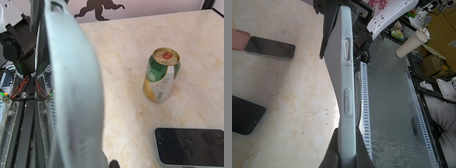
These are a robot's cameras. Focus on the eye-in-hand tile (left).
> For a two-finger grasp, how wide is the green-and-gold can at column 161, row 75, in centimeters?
6 cm.
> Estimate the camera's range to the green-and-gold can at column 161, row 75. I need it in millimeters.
330 mm.
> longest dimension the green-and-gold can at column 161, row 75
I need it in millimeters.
123 mm.
